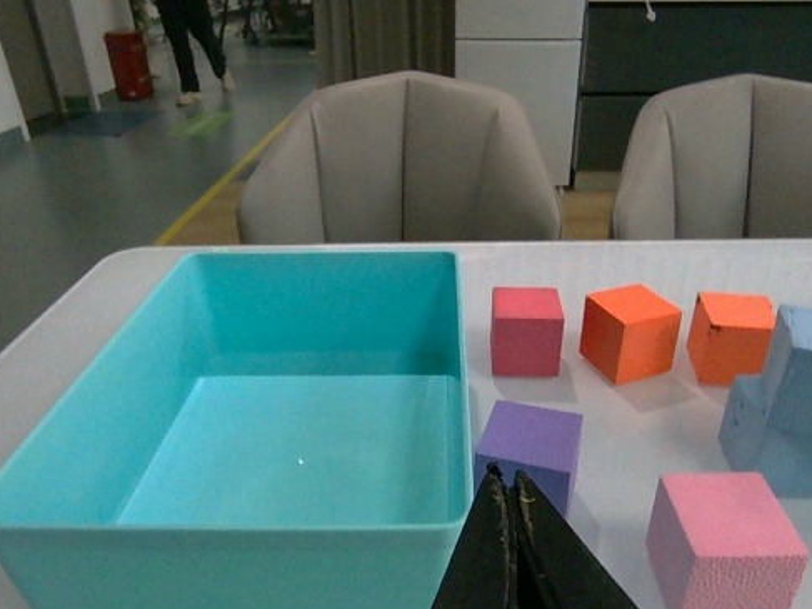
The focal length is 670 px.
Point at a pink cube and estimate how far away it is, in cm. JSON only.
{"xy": [726, 548], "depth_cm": 33.7}
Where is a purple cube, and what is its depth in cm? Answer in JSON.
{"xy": [534, 439], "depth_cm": 41.3}
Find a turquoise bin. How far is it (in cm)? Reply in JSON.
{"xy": [249, 478], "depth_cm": 48.0}
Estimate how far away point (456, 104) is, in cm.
101.5
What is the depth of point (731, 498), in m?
0.367
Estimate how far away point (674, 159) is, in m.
1.001
